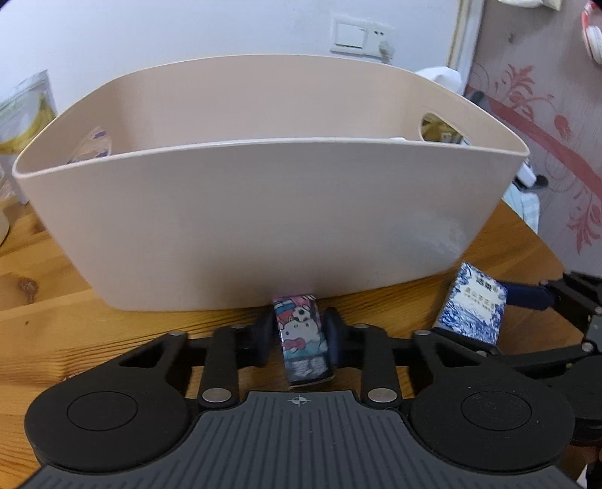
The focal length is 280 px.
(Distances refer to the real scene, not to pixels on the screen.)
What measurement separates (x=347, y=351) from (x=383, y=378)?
1.27 inches

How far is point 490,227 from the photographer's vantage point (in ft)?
0.837

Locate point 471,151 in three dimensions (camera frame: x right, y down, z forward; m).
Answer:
(0.071, -0.039, 0.096)

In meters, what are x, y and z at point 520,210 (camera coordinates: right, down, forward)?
(0.446, -0.074, 0.434)

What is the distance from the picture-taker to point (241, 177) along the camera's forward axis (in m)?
0.088

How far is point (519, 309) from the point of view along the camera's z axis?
18.4cm

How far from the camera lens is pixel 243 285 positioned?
0.142 meters

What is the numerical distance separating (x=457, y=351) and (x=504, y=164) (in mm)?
95

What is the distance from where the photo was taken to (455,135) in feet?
1.001

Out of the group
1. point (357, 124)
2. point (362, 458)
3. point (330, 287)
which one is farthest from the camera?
point (357, 124)

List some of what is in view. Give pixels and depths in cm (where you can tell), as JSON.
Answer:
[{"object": "tissue pack", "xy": [472, 305], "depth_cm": 16.0}, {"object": "cartoon-print box", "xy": [302, 339], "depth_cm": 13.3}, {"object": "banana chips bag", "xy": [26, 109]}, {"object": "wooden table", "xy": [75, 320], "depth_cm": 15.0}, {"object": "beige plastic basket", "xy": [271, 226], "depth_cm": 10.9}]

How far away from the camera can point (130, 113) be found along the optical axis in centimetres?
20.8

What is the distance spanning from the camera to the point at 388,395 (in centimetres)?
6.0

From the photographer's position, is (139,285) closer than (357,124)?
Yes

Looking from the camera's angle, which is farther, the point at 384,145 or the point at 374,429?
the point at 384,145

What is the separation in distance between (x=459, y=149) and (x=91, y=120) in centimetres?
23.9

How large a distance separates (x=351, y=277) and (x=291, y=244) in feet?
0.169

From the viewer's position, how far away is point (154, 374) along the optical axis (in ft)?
0.211
